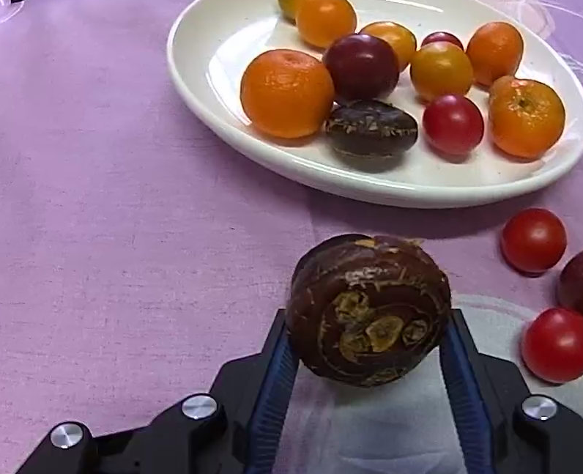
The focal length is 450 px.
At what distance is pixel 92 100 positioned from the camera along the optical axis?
0.797 feet

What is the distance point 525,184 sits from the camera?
0.168 metres

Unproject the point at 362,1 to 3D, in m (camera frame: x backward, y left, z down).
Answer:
(-0.313, -0.050, -0.182)

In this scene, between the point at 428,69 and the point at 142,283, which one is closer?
the point at 142,283

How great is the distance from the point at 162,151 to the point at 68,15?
0.631 ft

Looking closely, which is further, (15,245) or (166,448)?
(15,245)

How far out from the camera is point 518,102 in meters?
0.201

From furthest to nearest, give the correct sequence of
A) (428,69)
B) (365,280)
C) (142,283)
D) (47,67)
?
(47,67) > (428,69) > (142,283) > (365,280)

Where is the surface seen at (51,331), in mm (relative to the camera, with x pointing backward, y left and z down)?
(-161, 98, 38)

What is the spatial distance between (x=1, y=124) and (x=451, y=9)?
0.332m

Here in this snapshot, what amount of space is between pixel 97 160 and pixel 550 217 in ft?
0.727

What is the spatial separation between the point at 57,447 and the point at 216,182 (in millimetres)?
157

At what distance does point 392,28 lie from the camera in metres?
0.237

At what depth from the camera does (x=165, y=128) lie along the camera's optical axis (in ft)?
0.762

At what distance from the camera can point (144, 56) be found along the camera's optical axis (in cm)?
27.1

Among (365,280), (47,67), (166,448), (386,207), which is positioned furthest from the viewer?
(47,67)

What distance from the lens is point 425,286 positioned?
0.341ft

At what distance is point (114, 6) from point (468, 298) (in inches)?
12.95

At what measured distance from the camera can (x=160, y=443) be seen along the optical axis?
0.236ft

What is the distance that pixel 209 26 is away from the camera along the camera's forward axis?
0.867ft

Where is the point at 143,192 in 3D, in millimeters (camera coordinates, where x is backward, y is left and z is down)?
(-205, 70, -20)

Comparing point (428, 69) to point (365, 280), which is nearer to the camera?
point (365, 280)

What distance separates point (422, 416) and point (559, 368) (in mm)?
55
